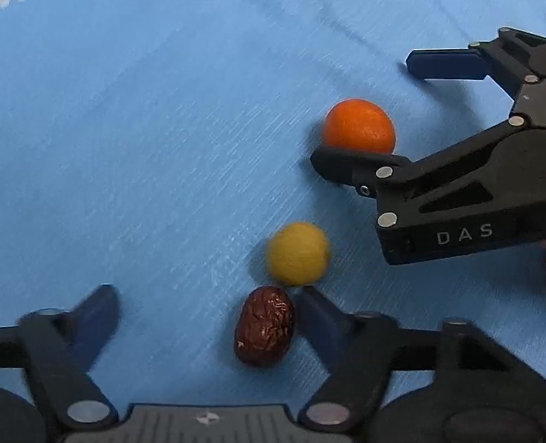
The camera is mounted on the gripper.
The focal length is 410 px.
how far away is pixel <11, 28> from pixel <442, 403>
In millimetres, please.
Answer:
approximately 290 millimetres
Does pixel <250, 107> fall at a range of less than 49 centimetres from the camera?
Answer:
yes
